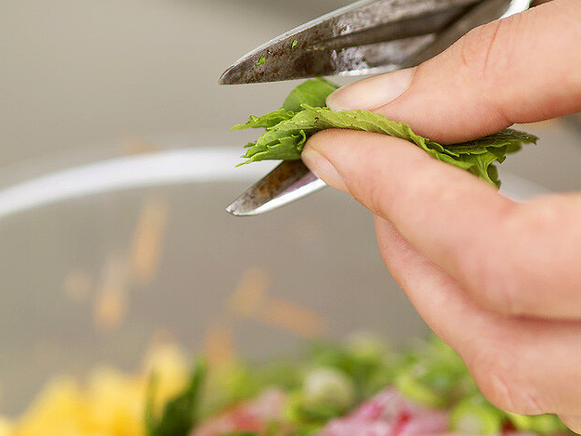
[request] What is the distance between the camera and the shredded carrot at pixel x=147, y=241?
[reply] around 0.389 meters
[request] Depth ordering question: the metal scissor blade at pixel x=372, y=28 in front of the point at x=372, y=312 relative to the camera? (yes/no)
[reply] yes
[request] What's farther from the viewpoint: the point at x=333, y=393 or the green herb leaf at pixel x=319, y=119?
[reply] the point at x=333, y=393
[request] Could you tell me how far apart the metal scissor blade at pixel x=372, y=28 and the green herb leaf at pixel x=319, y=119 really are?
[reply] around 0.034 meters
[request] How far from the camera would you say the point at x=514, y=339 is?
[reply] around 0.221 meters
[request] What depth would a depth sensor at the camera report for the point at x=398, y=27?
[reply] around 0.269 meters
